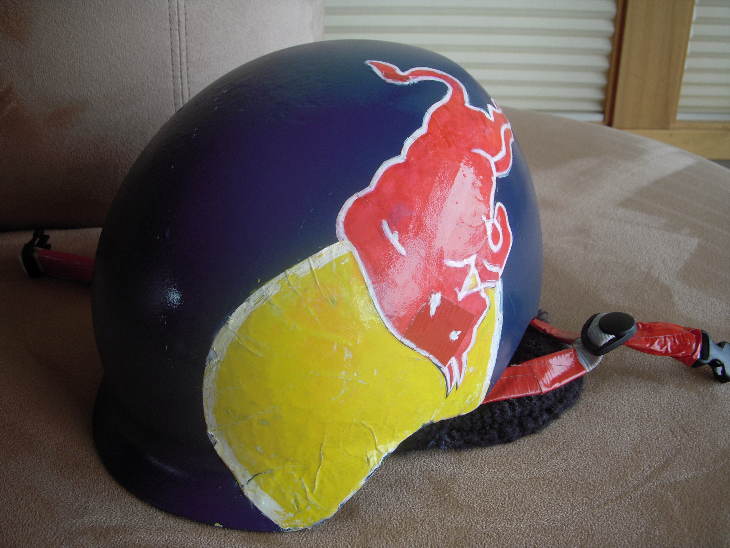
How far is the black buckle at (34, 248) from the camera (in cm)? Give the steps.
Edge pixels: (42, 228), (29, 276)
True span ≈ 4.2 cm
Span in pixels = sqrt((42 - 29)^2 + (276 - 228)^2) = 50 px
Focal length ≈ 800 px
Distance from the camera = focal length * true span / span in pixels = 800 * 4.2 / 50 = 67.2 cm
